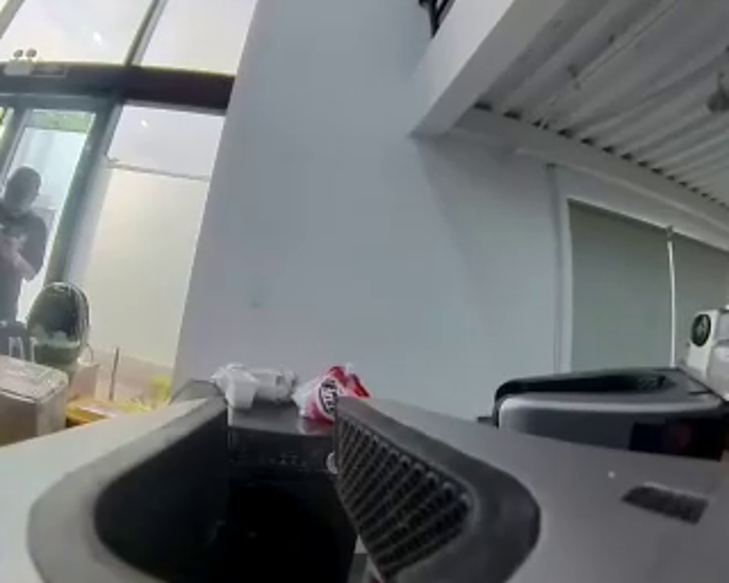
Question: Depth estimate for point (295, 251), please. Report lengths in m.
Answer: about 1.805 m

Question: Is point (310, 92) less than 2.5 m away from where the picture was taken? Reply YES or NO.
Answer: YES

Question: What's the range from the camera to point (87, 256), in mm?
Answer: about 1707 mm

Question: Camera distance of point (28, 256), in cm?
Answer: about 126.4 cm

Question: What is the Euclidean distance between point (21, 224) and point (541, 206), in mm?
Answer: about 3275 mm

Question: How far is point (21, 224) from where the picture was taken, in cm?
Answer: about 120.5 cm

